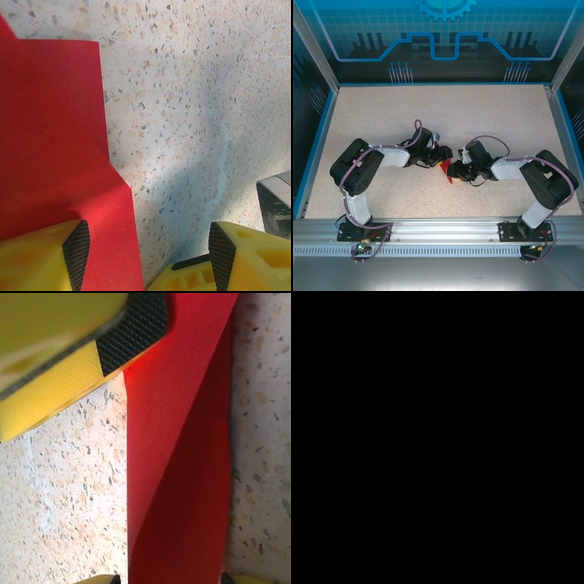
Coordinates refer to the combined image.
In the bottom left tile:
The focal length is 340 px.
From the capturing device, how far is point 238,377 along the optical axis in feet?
0.26

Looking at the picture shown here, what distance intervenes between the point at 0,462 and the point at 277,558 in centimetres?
20.4

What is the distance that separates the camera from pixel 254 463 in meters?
0.08

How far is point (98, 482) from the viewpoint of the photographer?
0.14 meters

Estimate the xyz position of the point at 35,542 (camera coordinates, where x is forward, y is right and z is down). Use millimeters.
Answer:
(209, -68, 64)

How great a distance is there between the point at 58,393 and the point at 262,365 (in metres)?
0.06

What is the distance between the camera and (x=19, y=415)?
0.337 feet

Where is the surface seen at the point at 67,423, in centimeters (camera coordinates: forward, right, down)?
(15.1, -3.4, -0.6)

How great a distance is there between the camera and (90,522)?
150mm

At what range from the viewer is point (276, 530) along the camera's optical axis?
7.8 centimetres

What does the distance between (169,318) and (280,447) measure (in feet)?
0.14

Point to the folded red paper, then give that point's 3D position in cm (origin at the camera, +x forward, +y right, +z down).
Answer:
(174, 471), at (9.2, 0.8, 0.9)

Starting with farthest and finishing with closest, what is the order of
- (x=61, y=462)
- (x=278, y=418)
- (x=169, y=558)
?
(x=61, y=462) > (x=169, y=558) > (x=278, y=418)

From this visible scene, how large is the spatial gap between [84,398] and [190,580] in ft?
0.26

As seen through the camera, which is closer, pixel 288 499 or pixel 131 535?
pixel 288 499

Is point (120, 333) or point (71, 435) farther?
point (71, 435)

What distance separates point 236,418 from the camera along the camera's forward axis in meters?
0.08

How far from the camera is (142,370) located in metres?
0.10
